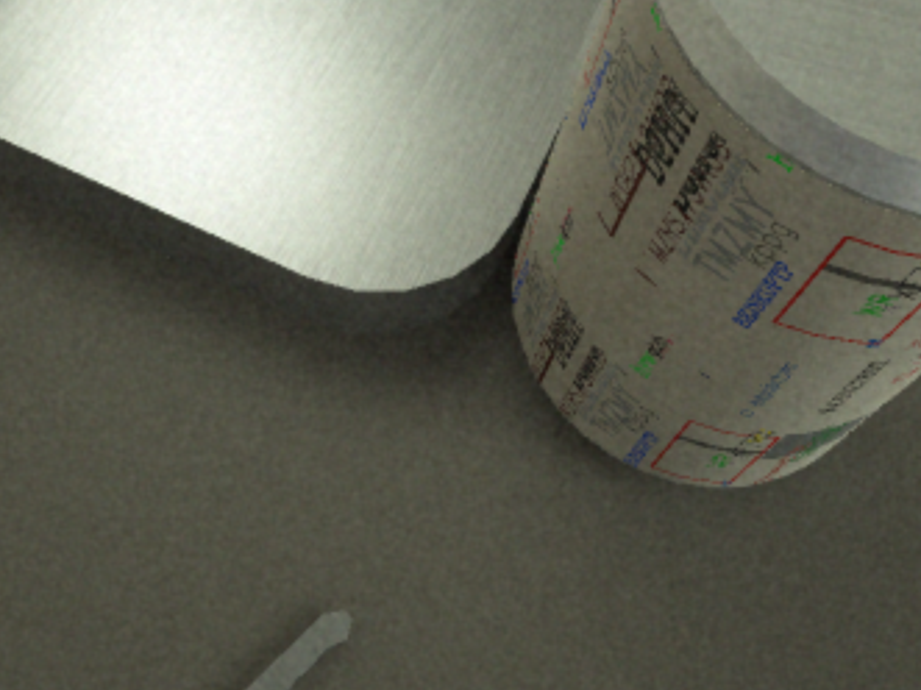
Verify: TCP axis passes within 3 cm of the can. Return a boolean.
False
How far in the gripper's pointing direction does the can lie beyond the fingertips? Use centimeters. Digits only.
3.7
